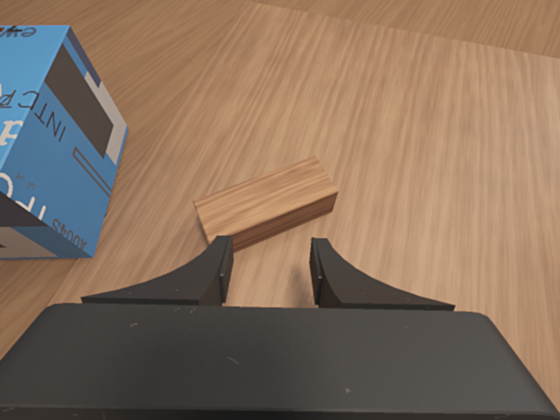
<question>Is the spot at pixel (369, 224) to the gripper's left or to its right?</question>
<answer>My answer: right.</answer>
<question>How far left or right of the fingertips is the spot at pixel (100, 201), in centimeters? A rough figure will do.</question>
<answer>11 centimeters left, more or less.</answer>
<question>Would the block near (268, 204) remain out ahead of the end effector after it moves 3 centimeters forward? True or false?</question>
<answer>true</answer>
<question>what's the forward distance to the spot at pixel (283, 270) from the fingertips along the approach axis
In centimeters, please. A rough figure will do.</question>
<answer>I'd say 3 centimeters.</answer>
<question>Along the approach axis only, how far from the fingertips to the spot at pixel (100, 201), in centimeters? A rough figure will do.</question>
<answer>6 centimeters forward.</answer>
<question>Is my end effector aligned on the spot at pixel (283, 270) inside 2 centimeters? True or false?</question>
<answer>false</answer>
